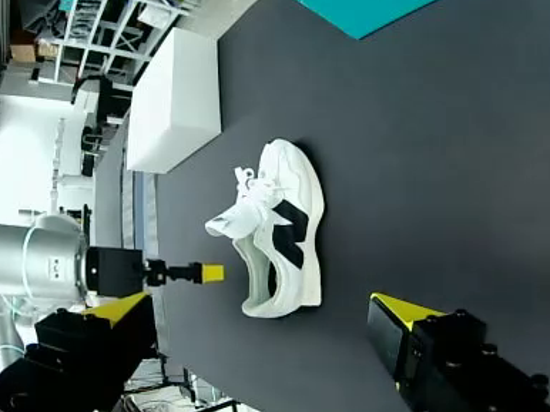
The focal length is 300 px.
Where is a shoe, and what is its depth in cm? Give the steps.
Position in the image: (277, 213)
Endpoints: (247, 169), (308, 306)
Apparent size = √((308 − 247)² + (306 − 169)²) = 150 px
Physical size ≈ 24.2 cm
Depth = focal length × physical size / apparent size = 300 × 24.2 / 150 = 48.4 cm
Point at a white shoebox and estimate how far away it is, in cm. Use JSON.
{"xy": [175, 116], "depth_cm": 64.8}
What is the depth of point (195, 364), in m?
0.795
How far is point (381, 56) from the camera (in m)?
0.397
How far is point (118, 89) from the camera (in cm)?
353.3
